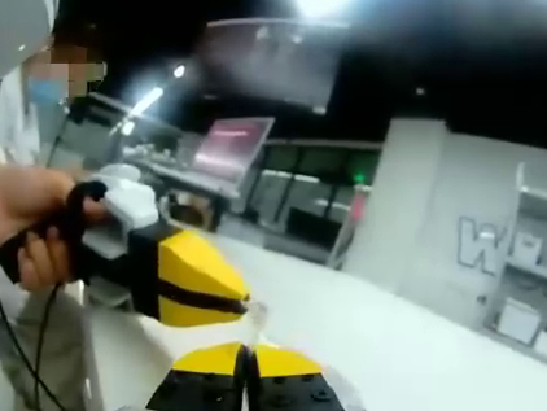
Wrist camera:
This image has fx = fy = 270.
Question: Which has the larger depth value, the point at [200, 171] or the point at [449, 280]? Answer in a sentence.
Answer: In this photo, of the point at [200, 171] and the point at [449, 280], the more distant one is the point at [449, 280].

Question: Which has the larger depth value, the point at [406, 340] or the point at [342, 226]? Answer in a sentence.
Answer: In this photo, of the point at [406, 340] and the point at [342, 226], the more distant one is the point at [342, 226].

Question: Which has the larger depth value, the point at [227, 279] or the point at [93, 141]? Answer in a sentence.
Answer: In this photo, of the point at [227, 279] and the point at [93, 141], the more distant one is the point at [93, 141].

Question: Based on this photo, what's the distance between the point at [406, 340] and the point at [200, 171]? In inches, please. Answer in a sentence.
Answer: From the point at [406, 340] to the point at [200, 171] it is 31.4 inches.

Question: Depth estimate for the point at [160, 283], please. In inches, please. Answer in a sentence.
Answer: The point at [160, 283] appears at a camera distance of 4.8 inches.

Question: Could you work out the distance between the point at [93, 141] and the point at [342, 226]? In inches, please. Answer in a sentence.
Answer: Measured point to point, the point at [93, 141] and the point at [342, 226] are 141.7 inches apart.

